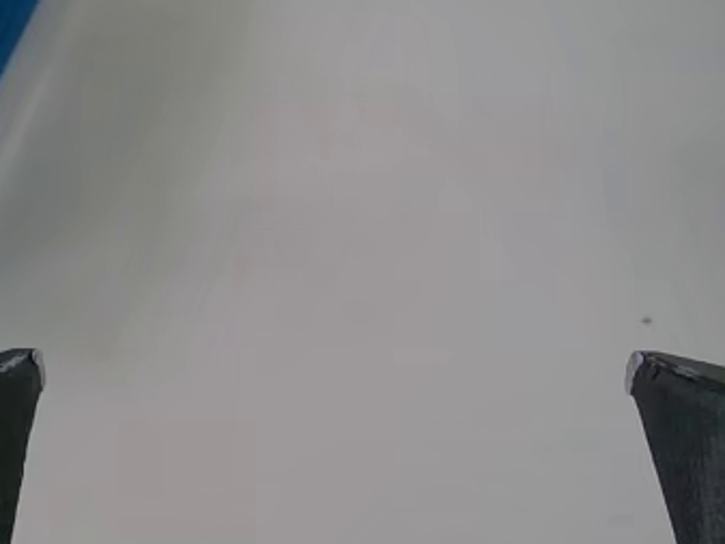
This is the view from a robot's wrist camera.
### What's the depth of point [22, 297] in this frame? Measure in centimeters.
roughly 17.8 centimeters

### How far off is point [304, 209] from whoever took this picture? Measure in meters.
roughly 0.197 meters

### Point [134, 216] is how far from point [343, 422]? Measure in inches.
roughly 2.7 inches

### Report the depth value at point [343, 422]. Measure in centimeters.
roughly 17.1 centimeters

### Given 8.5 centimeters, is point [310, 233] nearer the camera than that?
no

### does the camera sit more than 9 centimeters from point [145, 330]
yes

